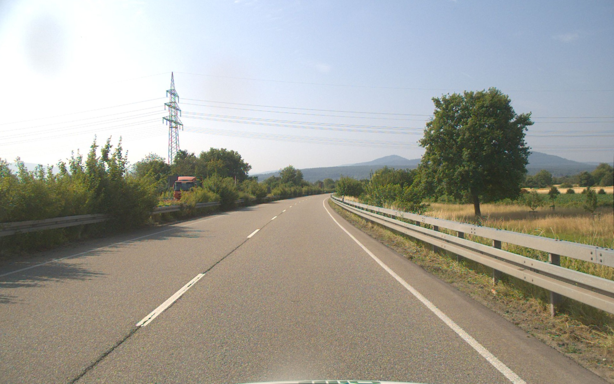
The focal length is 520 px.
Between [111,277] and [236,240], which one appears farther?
[236,240]

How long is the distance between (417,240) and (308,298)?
23.2 feet

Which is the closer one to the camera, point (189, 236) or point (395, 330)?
point (395, 330)

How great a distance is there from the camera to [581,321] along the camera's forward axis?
6315 mm

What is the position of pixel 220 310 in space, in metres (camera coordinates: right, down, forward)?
(-1.22, 1.53, 6.84)

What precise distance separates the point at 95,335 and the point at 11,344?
0.79 metres

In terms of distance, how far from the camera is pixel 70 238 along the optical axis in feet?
53.0

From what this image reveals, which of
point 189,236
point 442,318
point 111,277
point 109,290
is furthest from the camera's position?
point 189,236

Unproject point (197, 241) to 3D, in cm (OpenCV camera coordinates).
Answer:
(-371, 163, 1669)

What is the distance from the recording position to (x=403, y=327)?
19.7 feet

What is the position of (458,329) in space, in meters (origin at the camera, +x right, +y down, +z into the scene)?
(1.68, 1.54, 5.95)

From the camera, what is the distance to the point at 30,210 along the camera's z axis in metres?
13.0

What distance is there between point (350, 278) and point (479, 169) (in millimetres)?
68903

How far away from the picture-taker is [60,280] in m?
9.12

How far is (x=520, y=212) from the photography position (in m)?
69.8

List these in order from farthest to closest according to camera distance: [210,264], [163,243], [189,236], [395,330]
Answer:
[189,236], [163,243], [210,264], [395,330]

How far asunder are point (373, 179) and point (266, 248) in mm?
36975

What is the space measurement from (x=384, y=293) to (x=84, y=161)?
46.7 feet

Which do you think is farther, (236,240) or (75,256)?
(236,240)

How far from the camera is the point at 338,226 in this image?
80.7ft

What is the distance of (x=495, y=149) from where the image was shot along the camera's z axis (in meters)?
67.9

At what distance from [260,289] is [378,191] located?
36.1 metres

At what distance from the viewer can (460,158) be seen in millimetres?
64036
